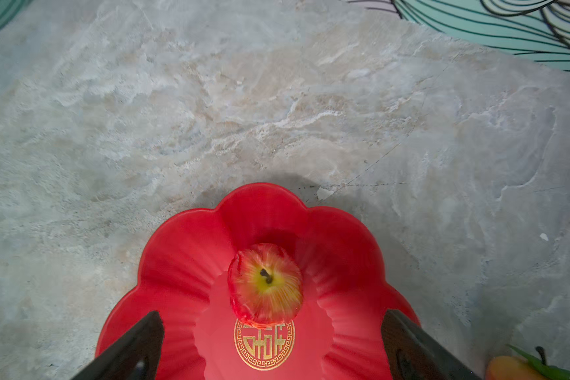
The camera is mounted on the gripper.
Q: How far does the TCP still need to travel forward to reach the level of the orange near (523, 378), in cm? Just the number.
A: 3.3
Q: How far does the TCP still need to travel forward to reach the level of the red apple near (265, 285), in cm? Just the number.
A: 6.3
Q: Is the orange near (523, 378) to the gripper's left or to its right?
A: right
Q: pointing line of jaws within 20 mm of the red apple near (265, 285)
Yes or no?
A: No
